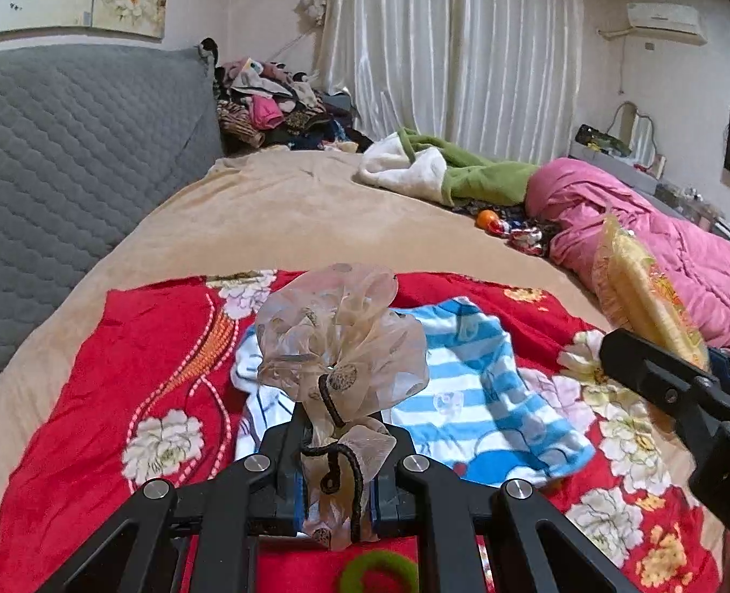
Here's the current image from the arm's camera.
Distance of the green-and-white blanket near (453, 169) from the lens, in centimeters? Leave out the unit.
94.8

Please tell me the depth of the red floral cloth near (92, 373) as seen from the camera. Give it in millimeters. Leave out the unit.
308

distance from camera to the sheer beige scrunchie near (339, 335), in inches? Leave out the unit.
4.0

